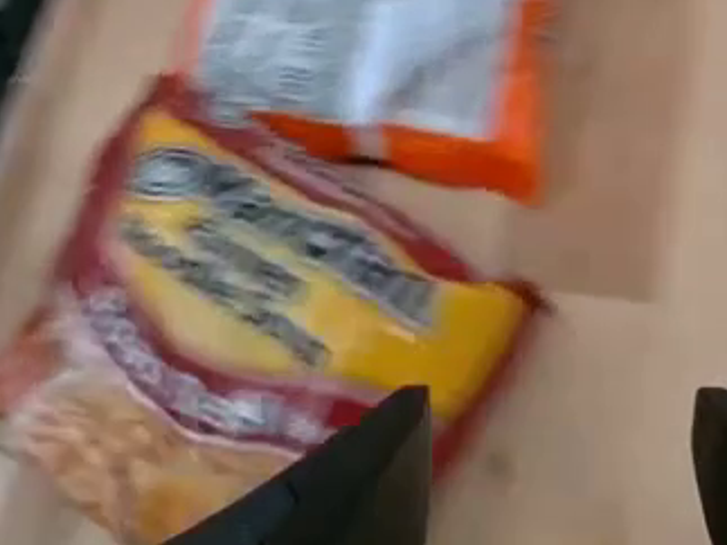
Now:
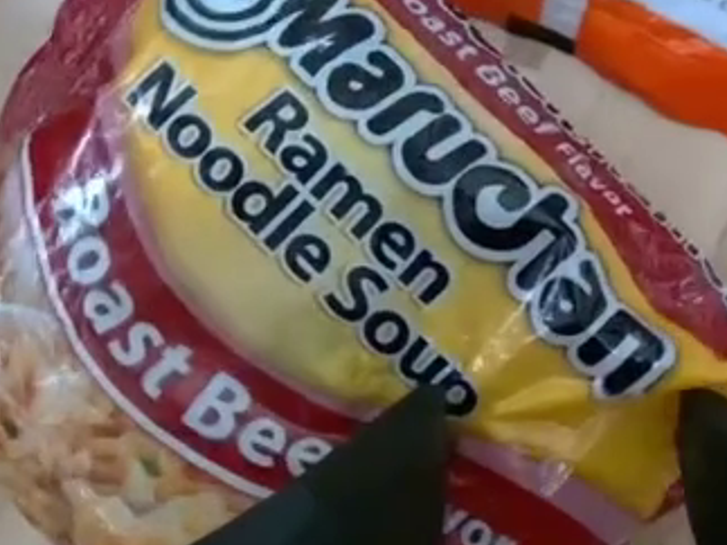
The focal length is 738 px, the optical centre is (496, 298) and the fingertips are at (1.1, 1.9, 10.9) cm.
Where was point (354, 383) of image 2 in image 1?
[260, 358]
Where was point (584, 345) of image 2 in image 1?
[390, 299]
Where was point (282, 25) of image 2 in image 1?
[201, 185]
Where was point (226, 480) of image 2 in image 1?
[199, 439]
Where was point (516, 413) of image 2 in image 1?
[361, 350]
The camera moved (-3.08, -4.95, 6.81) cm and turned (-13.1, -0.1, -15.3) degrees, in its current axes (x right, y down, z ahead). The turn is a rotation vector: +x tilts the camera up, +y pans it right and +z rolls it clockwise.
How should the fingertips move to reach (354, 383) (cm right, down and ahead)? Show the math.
Same point in image 1: (260, 358)
Lens distortion: small
Corrected for the turn = (260, 358) rotated by (13.1, 0.1, 15.3) degrees = (272, 125)
Disparity in y = 125 - 383 = -258 px
Pixels from centre = 125 - 298 = -173 px
Depth = (focal length * move down - pixels from centre * move ahead) / disparity = (738 * (-4.95) - (-173) * 6.81) / (-258) = (-3653.1 - (-1178.13)) / (-258) = -2474.97 / (-258) = 9.6 cm
Right of the camera = (x - centre x) * depth / focal length = (354 - 496) * 9.6 / 738 = -1.8 cm
Down from the camera = (y - centre y) * depth / focal length = (383 - 298) * 9.6 / 738 = 1.1 cm
From the fingertips = (right, down, depth) - fingertips = (-1.8, 1.1, 9.6) - (1.1, 1.9, 10.9) = (-2.9, -0.8, -1.3) cm
Would closing now pinch that exact spot? maybe
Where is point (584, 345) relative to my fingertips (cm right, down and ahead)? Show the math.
Same point in image 1: (390, 299)
Lens distortion: small
Corrected for the turn = (390, 299) rotated by (13.1, 0.1, 15.3) degrees = (415, 100)
Disparity in y = 100 - 345 = -245 px
Pixels from centre = 100 - 298 = -198 px
Depth = (focal length * move down - pixels from centre * move ahead) / disparity = (738 * (-4.95) - (-198) * 6.81) / (-245) = (-3653.1 - (-1348.38)) / (-245) = -2304.72 / (-245) = 9.4 cm
Right of the camera = (x - centre x) * depth / focal length = (584 - 496) * 9.4 / 738 = 1.1 cm
Down from the camera = (y - centre y) * depth / focal length = (345 - 298) * 9.4 / 738 = 0.6 cm
From the fingertips = (right, down, depth) - fingertips = (1.1, 0.6, 9.4) - (1.1, 1.9, 10.9) = (0.0, -1.3, -1.5) cm
Would closing now pinch that exact spot? maybe
